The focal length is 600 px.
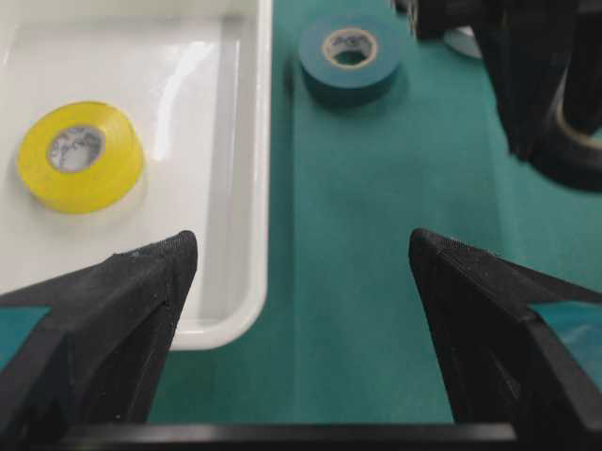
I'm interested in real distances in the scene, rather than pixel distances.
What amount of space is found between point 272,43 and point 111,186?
16.5 cm

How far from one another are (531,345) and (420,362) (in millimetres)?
240

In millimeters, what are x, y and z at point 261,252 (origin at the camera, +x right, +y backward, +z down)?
(-16, -311, 16)

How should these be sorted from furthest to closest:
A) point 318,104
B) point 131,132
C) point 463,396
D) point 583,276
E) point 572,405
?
1. point 318,104
2. point 131,132
3. point 583,276
4. point 463,396
5. point 572,405

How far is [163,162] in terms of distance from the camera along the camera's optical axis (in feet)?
1.29

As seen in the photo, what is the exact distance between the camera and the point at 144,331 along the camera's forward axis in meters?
0.14

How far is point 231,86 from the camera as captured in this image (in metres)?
0.42

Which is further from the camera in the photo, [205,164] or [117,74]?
[117,74]

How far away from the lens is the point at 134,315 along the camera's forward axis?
121 mm

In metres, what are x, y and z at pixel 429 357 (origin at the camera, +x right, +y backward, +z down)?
(0.074, -0.324, 0.074)

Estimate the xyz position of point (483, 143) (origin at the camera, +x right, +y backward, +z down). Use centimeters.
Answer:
(12.4, -39.0, -5.1)

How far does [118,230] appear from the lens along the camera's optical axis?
36.9 cm

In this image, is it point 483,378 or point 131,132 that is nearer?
point 483,378

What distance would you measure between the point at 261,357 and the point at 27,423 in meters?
0.25

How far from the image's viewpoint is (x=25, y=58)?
44.3 centimetres

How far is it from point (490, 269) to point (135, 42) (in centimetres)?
38.6

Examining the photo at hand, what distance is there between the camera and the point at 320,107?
0.41 meters

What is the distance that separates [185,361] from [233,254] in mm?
68

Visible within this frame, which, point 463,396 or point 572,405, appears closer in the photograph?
point 572,405

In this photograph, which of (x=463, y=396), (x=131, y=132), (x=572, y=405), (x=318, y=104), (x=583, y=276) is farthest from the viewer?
(x=318, y=104)

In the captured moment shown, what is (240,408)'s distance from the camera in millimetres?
315

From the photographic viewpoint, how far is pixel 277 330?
1.098 ft
